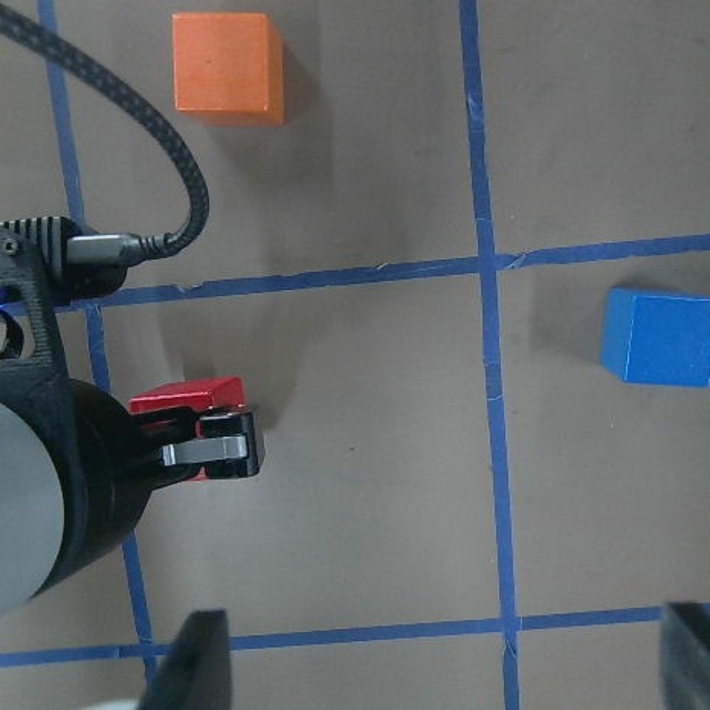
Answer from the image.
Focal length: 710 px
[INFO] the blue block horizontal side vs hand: Right
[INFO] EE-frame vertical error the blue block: 4.9 centimeters up
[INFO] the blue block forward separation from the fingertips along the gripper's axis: 23.1 centimeters
